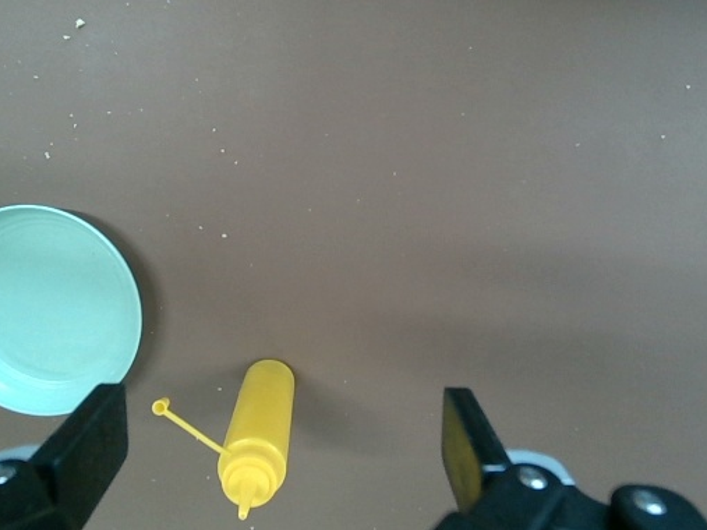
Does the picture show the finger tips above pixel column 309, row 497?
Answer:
Yes.
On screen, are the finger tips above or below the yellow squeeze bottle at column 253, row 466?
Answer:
The finger tips appear above the yellow squeeze bottle at column 253, row 466 in the shot.
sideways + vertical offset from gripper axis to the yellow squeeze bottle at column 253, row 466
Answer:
Move 37 millimetres left and 140 millimetres down.
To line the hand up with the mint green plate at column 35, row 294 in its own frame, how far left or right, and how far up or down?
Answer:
The gripper should go 261 millimetres left and 67 millimetres down.
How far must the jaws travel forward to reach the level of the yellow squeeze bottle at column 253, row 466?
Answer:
184 millimetres forward.
